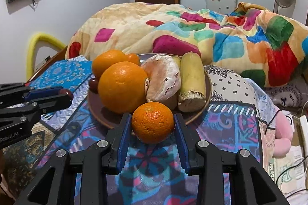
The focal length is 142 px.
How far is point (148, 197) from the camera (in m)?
0.106
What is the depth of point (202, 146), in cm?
7.0
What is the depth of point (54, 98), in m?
0.128
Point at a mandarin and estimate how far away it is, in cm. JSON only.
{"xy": [152, 122], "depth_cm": 10.5}
